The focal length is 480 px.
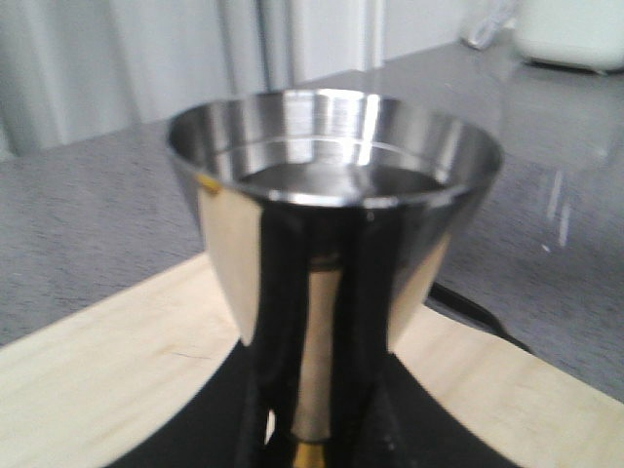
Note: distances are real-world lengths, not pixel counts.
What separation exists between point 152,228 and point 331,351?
35.0 centimetres

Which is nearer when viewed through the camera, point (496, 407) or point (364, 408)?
point (364, 408)

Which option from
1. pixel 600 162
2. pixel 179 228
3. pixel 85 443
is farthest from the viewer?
pixel 600 162

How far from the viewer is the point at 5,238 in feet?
1.258

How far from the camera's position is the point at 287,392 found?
3.02 inches

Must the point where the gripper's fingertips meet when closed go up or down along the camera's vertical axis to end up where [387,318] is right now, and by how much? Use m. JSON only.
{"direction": "up", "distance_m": 0.018}

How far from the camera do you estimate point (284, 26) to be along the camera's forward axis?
0.729 metres

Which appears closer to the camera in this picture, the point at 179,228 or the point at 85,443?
the point at 85,443

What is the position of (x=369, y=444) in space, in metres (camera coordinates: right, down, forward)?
(0.008, 0.031, 0.066)

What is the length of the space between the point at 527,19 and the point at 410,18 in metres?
0.203

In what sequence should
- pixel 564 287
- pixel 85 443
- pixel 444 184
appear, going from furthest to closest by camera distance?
pixel 564 287 → pixel 85 443 → pixel 444 184

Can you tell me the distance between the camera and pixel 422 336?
0.846 ft

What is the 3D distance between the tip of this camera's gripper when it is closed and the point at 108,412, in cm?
15.0

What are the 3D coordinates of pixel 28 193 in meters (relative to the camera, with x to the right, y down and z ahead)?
(-0.263, -0.019, 0.450)

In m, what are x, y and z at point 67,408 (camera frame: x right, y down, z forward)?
(-0.112, 0.089, 0.223)

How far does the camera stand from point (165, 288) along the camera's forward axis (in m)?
0.298

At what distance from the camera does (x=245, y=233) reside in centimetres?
6.0

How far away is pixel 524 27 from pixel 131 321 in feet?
2.728

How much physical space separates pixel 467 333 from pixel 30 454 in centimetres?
21.2

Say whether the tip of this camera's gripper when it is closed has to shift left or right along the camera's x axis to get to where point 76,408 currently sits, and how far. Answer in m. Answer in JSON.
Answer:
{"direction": "left", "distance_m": 0.108}

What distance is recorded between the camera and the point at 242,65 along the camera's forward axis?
699mm

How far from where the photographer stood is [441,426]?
2.61 inches

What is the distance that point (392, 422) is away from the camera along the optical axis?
0.226ft

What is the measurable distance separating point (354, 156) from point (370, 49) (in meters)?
0.795

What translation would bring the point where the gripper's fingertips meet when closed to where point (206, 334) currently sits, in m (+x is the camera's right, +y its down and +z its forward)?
(-0.057, 0.032, 0.145)

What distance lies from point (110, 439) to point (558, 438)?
19.0 cm

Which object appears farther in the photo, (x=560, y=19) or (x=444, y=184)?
(x=560, y=19)
